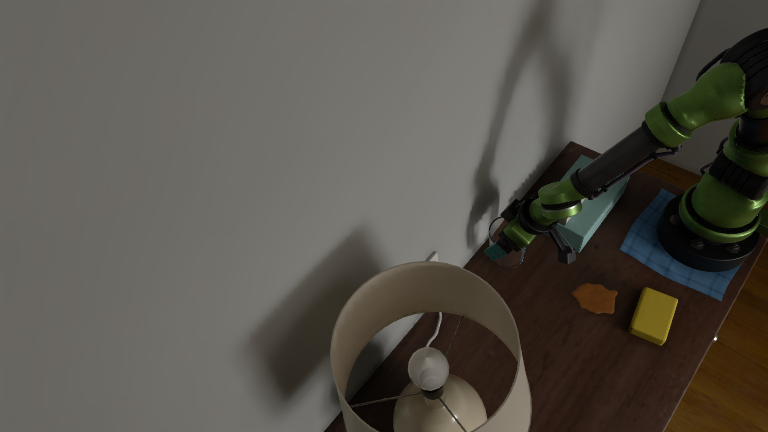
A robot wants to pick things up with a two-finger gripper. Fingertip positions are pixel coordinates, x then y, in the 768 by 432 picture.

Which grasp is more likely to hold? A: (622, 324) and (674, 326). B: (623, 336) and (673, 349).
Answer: A

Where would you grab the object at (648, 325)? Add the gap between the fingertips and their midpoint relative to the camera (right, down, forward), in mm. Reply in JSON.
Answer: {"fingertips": [[628, 308], [674, 327]], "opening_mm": 81, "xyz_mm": [502, 191, 921]}

